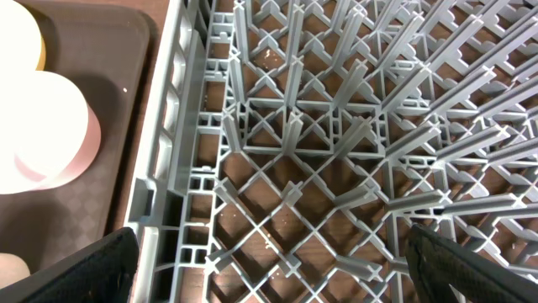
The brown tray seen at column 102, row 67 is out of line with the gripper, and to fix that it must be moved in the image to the right.
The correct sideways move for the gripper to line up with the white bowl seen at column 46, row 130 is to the left.
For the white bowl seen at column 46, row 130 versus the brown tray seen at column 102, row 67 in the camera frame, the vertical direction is down.
